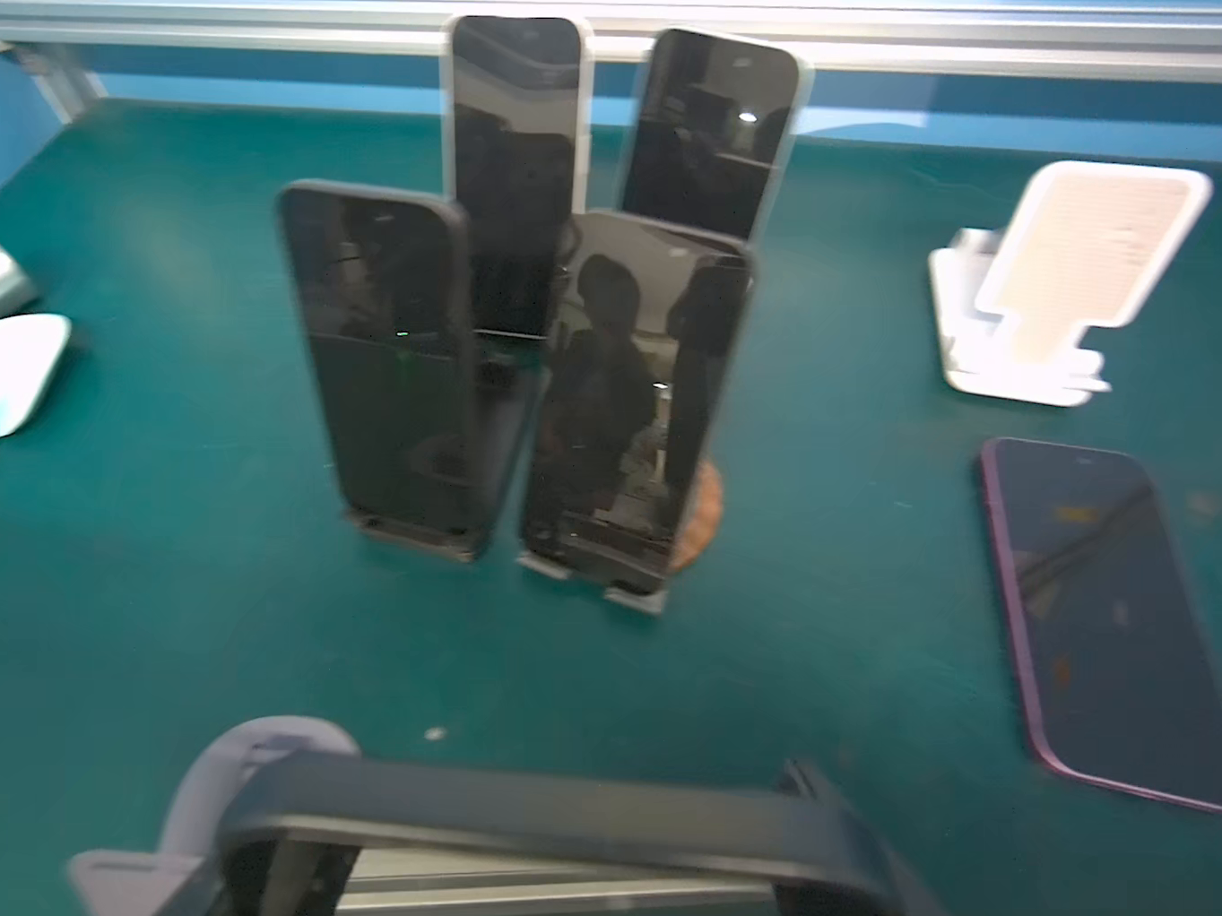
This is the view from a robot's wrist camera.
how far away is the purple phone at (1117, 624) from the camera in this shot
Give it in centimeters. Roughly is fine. 26cm
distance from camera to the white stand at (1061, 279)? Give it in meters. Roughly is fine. 0.30m
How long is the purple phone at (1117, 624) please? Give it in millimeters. 156mm
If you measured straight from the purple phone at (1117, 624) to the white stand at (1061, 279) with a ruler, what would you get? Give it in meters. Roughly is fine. 0.15m
